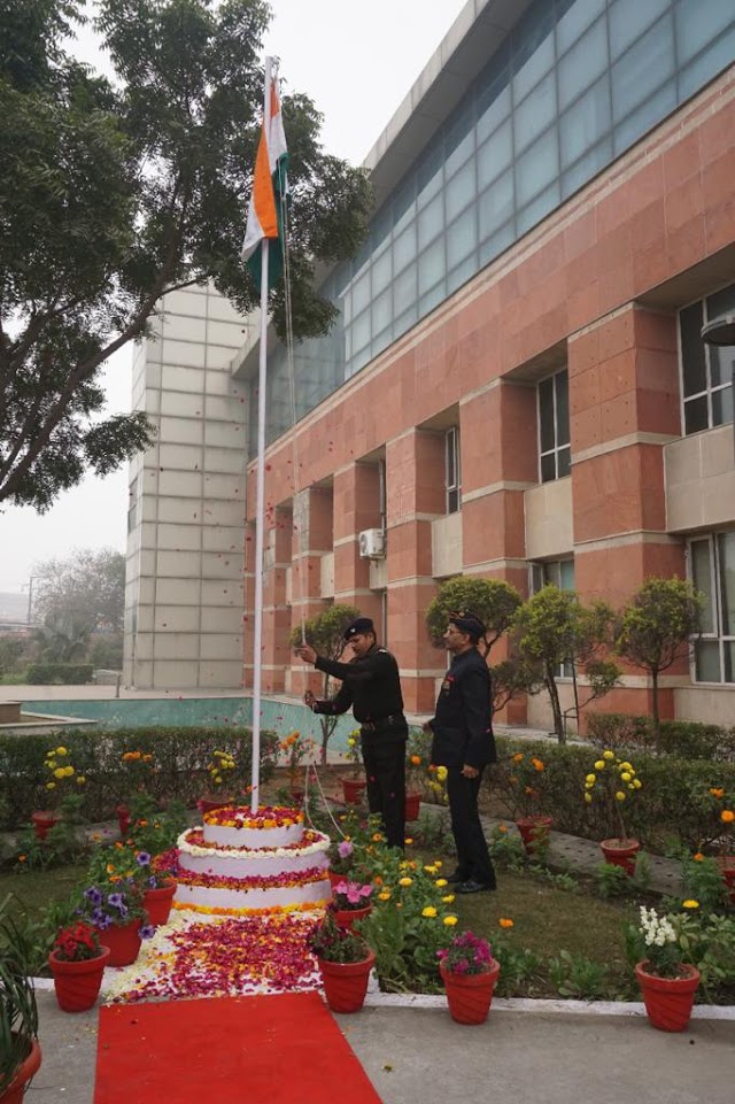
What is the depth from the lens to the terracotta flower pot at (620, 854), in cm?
661.3
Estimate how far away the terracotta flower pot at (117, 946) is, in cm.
463.7
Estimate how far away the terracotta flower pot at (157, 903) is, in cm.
533.6
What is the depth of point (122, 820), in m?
8.234
